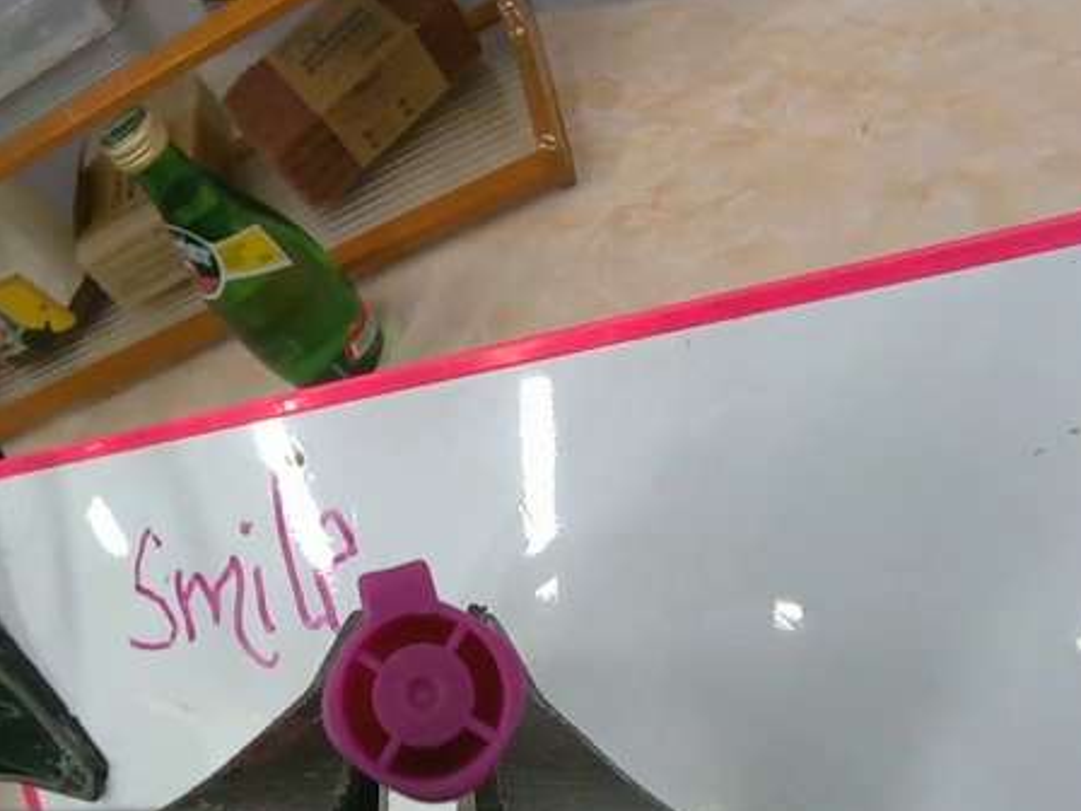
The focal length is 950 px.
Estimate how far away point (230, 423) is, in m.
0.257
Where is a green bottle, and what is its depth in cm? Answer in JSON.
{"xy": [269, 278], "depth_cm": 47.7}
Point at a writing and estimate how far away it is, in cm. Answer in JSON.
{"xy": [225, 602], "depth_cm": 26.9}
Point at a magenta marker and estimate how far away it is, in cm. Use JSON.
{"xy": [428, 686], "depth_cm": 8.0}
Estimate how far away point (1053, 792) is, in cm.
18.4
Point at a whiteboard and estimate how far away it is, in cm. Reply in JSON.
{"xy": [869, 556], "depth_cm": 19.4}
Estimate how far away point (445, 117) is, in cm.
61.0
